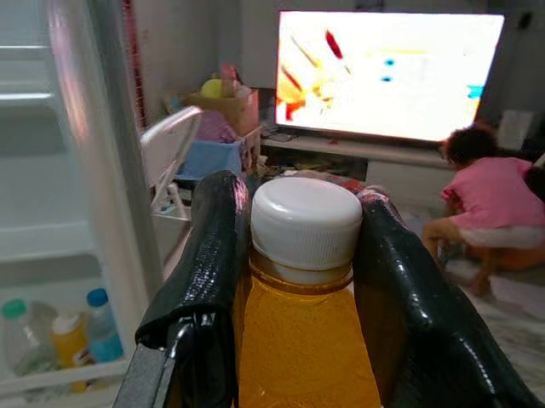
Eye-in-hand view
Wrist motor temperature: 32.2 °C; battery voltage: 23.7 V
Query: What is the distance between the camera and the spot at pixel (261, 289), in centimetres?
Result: 8.5cm.
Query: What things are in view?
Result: Bottles, open fridge, TV, child, chair, gripper
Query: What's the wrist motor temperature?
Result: 32.2 °C
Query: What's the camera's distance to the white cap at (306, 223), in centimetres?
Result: 7.6cm.
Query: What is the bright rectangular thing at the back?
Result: A television screen
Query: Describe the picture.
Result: A black-fingered gripper holds a capped amber bottle beside an open fridge, with a lit TV and a child in pink in the background.
